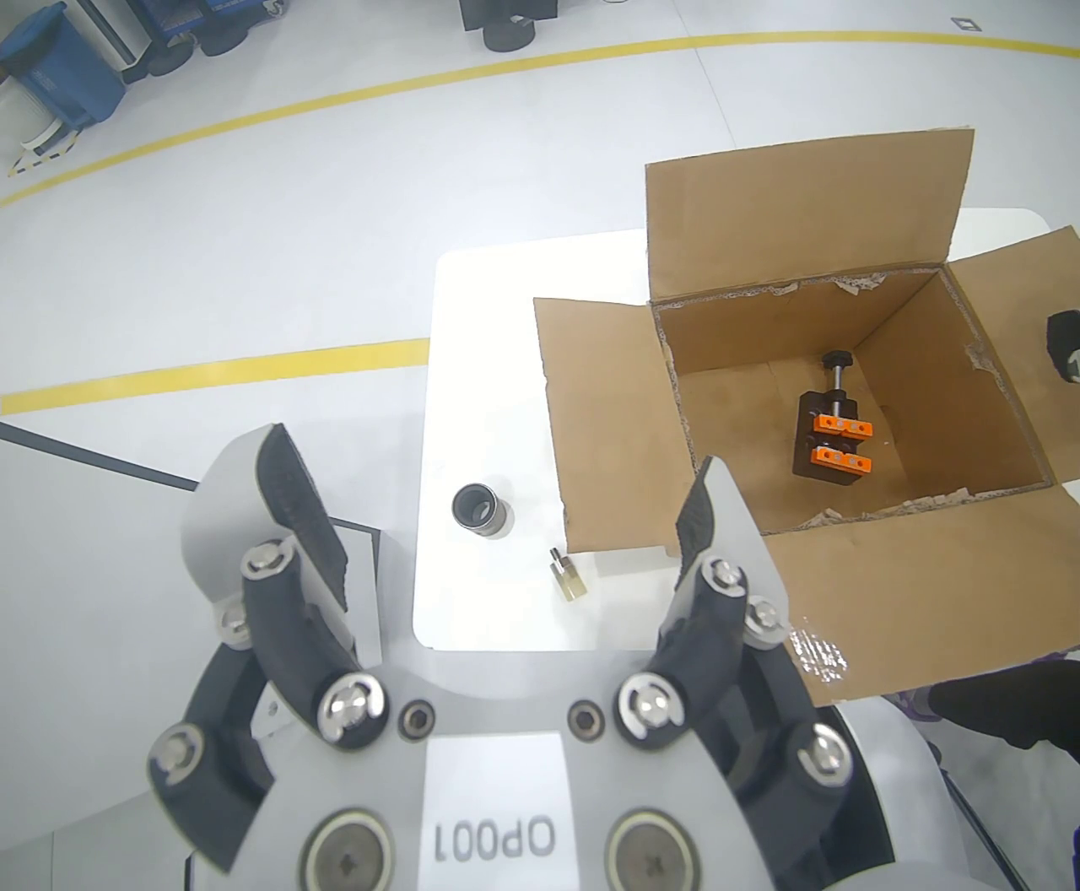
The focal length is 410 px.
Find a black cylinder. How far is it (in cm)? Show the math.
Location: (481, 510)
Edge pixels: (464, 528), (495, 493)
Size in the image = √((495 - 464)² + (528 - 493)²) = 47 px
Real size ≈ 5.0 cm
Distance from the camera = focal length · real size / size in the image = 410 · 5.0 / 47 = 43.6 cm
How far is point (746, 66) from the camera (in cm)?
161.4
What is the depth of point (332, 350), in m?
1.361
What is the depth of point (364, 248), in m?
1.506
